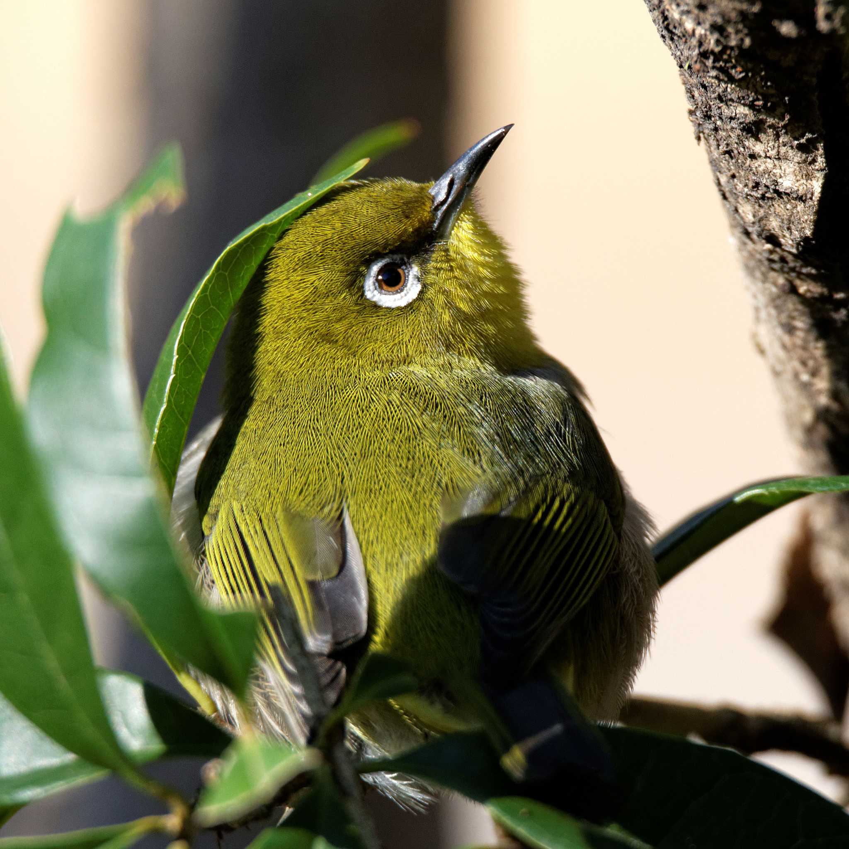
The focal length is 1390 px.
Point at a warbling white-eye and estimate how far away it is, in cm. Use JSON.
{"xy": [414, 483], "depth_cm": 12.9}
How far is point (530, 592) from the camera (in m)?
0.123
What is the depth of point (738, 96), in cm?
11.3
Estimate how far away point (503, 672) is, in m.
0.117
